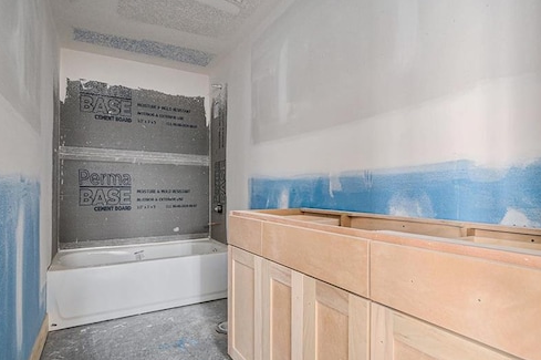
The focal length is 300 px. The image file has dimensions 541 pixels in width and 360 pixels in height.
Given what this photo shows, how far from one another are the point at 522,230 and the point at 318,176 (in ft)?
3.51

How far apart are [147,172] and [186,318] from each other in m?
1.71

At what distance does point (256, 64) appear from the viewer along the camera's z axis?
271 cm

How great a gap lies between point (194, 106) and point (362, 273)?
320 cm

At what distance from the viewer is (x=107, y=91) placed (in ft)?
10.4

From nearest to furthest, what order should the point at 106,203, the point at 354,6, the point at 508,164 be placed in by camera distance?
the point at 508,164
the point at 354,6
the point at 106,203

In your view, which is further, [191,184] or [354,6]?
[191,184]

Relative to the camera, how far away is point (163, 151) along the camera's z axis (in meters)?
3.47

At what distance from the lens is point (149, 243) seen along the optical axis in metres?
3.32

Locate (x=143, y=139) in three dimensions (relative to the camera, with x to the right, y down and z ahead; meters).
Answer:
(-1.48, -0.47, 3.36)

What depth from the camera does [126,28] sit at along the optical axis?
2.61m

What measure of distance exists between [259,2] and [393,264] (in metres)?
2.16

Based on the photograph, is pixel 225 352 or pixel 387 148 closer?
pixel 387 148

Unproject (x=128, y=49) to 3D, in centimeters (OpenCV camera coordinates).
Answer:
(-147, -135, 302)

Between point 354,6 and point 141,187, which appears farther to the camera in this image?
point 141,187

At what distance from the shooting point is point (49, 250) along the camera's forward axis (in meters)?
2.37

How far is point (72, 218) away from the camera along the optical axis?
296 cm

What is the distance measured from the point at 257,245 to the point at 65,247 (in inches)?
97.6

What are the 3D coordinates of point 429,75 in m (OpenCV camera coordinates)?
(0.69, -0.46, 1.42)

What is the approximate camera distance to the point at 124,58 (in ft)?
10.6

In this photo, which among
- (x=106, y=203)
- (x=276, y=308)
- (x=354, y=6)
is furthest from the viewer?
(x=106, y=203)

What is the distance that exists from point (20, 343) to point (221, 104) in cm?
274

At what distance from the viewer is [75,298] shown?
7.36 feet
